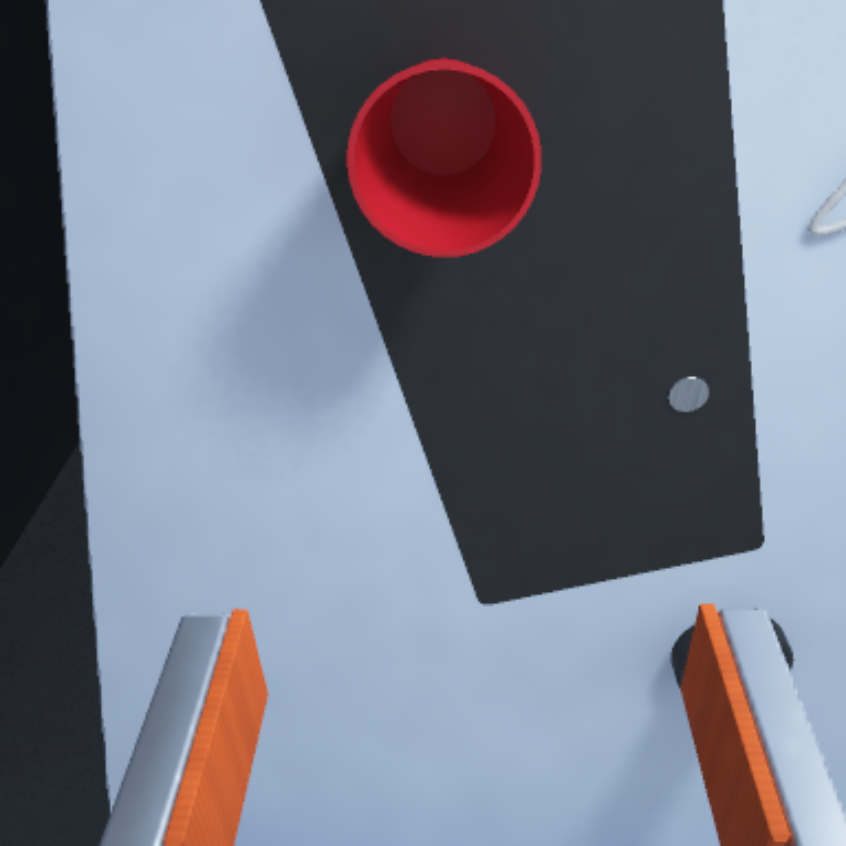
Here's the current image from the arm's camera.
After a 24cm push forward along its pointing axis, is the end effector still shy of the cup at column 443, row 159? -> yep
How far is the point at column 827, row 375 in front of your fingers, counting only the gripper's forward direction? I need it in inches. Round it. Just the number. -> 13
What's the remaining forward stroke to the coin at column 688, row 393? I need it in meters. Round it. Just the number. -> 0.34
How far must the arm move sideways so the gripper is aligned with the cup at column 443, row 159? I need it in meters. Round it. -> 0.01 to the left
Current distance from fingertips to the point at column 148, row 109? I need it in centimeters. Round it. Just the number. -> 37
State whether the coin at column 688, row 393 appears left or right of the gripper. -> right
